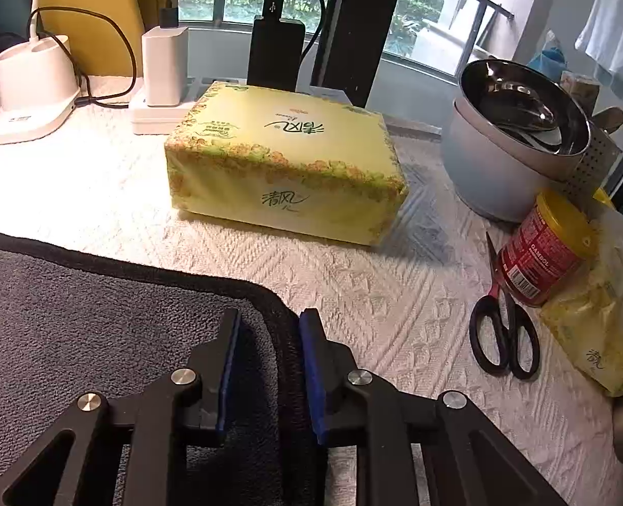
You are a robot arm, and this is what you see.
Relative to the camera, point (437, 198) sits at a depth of 236 mm.
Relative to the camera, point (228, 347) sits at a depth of 92 mm.
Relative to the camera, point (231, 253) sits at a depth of 159 mm.
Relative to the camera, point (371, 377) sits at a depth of 82 mm.
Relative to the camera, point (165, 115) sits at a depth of 203 mm.
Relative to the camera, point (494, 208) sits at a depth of 215 mm.
